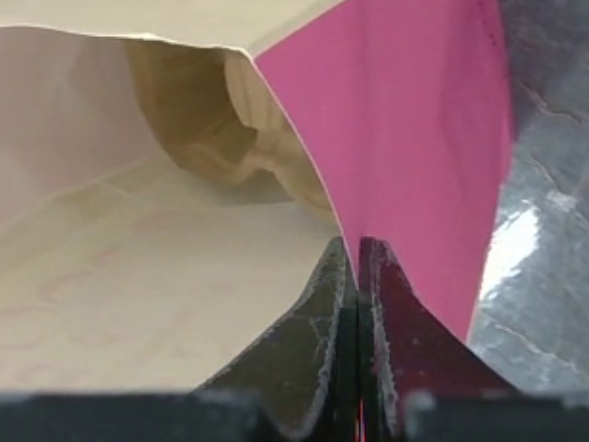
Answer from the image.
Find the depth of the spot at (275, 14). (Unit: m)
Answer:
0.128 m
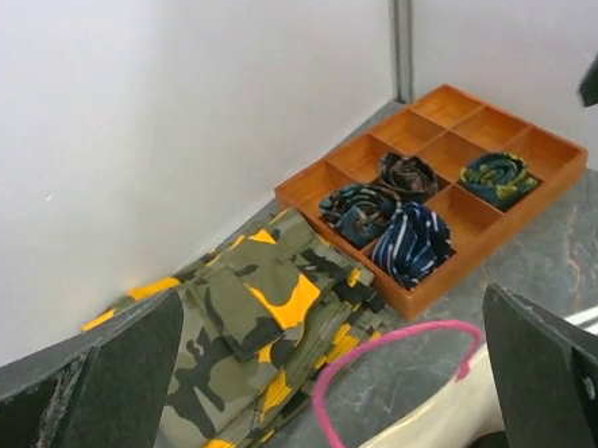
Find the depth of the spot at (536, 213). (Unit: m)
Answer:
0.683 m
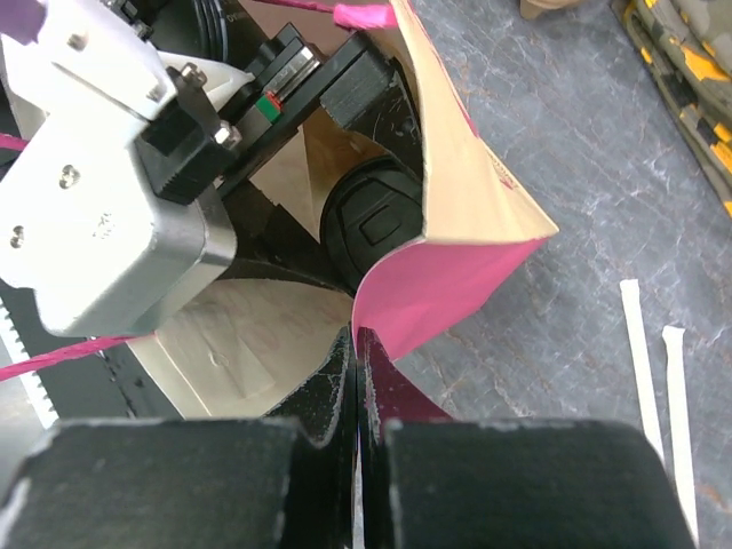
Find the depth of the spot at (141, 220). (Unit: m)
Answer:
0.086 m
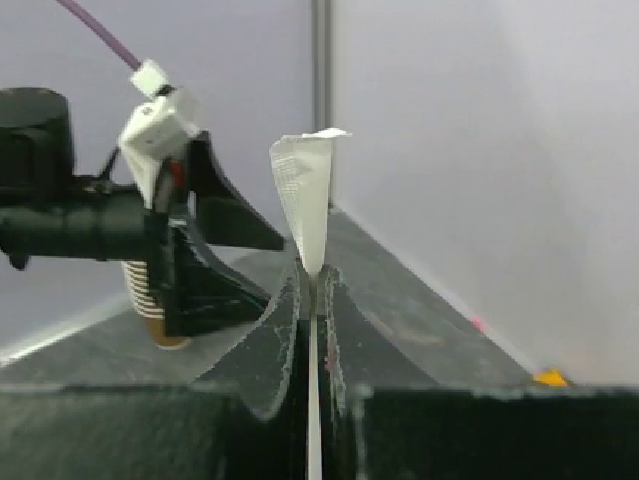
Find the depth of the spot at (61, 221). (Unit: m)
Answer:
0.400 m
